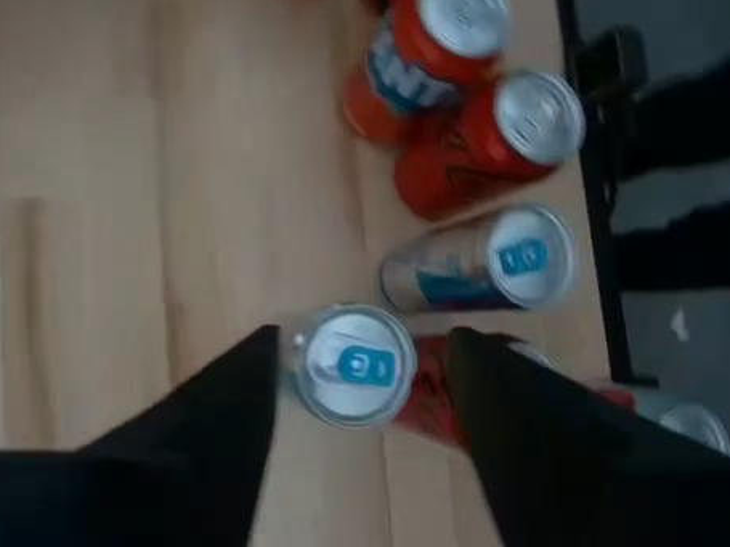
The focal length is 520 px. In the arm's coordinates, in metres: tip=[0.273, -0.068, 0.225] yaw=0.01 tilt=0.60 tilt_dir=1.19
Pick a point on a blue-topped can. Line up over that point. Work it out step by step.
Blue-topped can: at (352, 363)
Spot straight below the gripper: (245, 365)
Gap right in the picture ≈ 0.029 m
Gap up in the picture ≈ 0.000 m
Picture right, in the arm's axes = (cos(yaw), sin(yaw)) = (cos(0.01), sin(0.01)) = (1.000, 0.010)
Picture up, in the arm's axes = (-sin(yaw), cos(yaw)) = (-0.010, 1.000)
Move = gap right × picture right + gap up × picture up = 0.029 × (1.000, 0.010) + 0.000 × (-0.010, 1.000) = (0.029, 0.000) m
Goal = tip + move = (0.273, -0.068) + (0.029, 0.000) = (0.302, -0.068) m
Length of the move = √(0.029² + 0.000²) = 0.029 m
Already lined up (within 0.02 m)? 0.029 ≥ 0.02, so no
